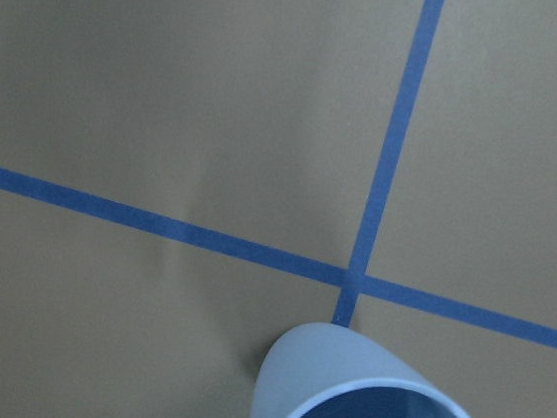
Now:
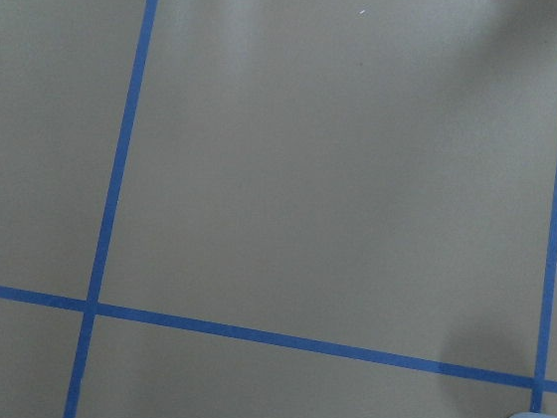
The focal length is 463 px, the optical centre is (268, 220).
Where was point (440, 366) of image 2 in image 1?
[187, 231]
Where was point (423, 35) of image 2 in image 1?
out of view
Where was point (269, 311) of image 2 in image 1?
out of view
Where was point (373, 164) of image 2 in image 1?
out of view
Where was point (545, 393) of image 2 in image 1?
[362, 297]
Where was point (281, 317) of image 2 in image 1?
out of view
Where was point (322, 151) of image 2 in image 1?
out of view
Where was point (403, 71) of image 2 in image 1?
out of view
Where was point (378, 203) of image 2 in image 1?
out of view
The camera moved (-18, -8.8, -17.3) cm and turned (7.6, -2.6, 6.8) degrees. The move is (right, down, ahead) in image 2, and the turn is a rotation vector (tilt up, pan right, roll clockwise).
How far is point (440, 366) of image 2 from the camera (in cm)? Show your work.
Match in image 1: (187, 231)
Lens distortion: small
Corrected for the turn = (187, 231) rotated by (-7.6, 2.6, -6.8) degrees = (213, 301)
Shift in x = 213 - 440 = -227 px
Pixels from centre = 213 - 268 = -55 px
Depth = (focal length · move right - pixels from centre · move ahead) / shift = (463 · (-18) - (-55) · (-17.3)) / (-227) = (-8334 - 951.5) / (-227) = -9285.5 / (-227) = 40.9 cm
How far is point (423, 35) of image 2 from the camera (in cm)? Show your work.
Match in image 1: out of view, so can't triangulate
Depth by eye ≈ 43.2 cm
